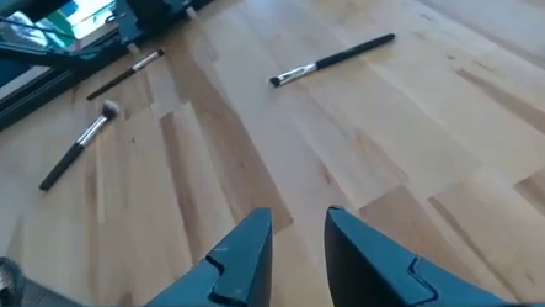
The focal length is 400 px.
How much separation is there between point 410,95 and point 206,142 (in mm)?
201

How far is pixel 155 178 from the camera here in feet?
1.328

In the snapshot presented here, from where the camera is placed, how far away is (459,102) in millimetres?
314

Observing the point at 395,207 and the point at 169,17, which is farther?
the point at 169,17

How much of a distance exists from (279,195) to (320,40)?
0.671 feet

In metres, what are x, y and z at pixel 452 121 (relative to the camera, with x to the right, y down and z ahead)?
(0.137, -0.024, 0.305)

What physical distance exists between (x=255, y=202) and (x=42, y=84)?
1.696 ft

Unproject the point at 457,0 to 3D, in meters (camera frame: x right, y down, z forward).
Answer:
(0.182, -0.150, 0.393)

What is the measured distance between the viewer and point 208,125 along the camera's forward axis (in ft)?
1.398

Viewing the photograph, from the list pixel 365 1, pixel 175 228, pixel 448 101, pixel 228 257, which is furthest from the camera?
pixel 365 1

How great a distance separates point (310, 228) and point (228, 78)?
0.240 metres

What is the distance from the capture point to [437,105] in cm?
32.0

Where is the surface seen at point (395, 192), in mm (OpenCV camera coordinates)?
(87, 28, 285)

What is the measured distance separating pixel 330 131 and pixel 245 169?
83 millimetres

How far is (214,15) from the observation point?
59.3 cm

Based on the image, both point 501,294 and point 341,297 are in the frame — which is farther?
point 501,294

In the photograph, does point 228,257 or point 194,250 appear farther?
point 194,250

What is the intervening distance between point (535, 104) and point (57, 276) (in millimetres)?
426

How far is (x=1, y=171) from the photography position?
0.548 metres

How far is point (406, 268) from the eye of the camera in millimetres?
71

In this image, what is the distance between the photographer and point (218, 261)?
0.072 m

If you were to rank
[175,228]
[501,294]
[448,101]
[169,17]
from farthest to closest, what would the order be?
1. [169,17]
2. [175,228]
3. [448,101]
4. [501,294]

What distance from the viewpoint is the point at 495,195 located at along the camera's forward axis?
0.256 m
